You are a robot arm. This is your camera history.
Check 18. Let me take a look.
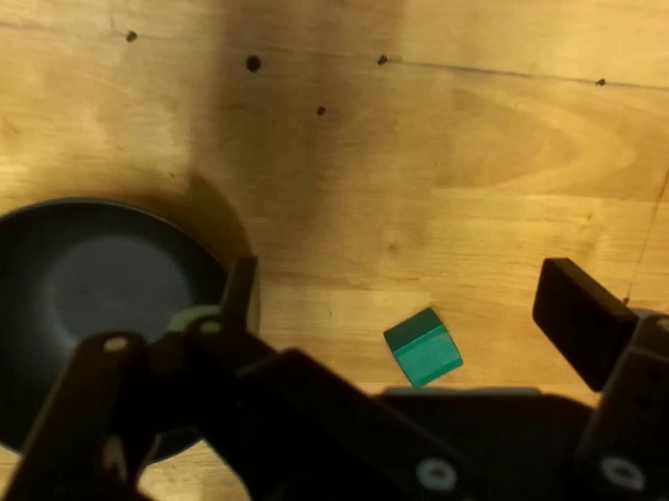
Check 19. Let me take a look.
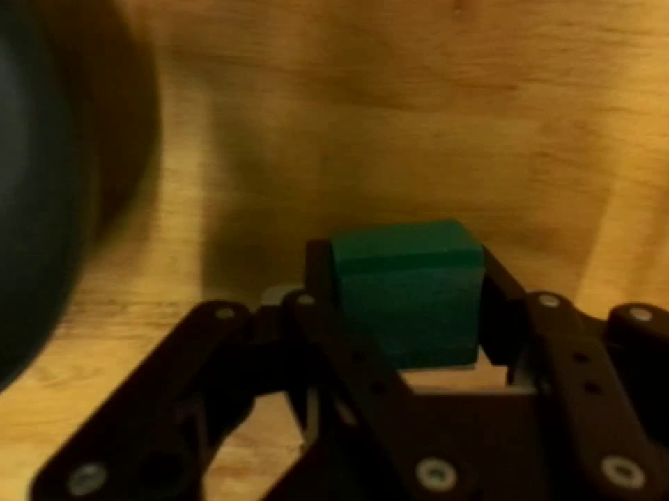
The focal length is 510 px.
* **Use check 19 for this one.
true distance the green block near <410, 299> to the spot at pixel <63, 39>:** 136 mm
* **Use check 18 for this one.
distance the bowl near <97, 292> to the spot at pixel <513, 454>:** 302 mm
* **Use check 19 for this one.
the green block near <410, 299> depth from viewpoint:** 142 mm
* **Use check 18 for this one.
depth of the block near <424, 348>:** 360 mm
